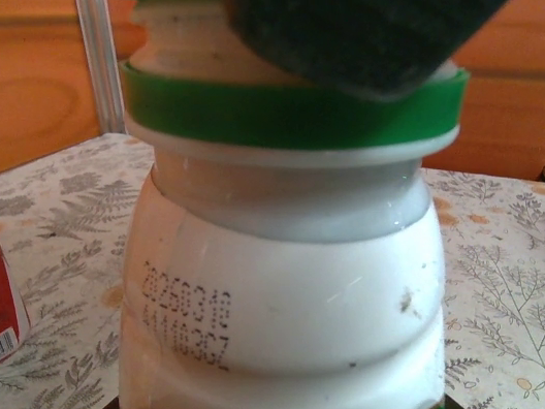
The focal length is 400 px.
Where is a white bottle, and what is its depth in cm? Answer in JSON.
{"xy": [281, 352], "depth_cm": 4.9}
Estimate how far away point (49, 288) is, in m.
0.321
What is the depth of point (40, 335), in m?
0.275
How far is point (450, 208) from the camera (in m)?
0.456
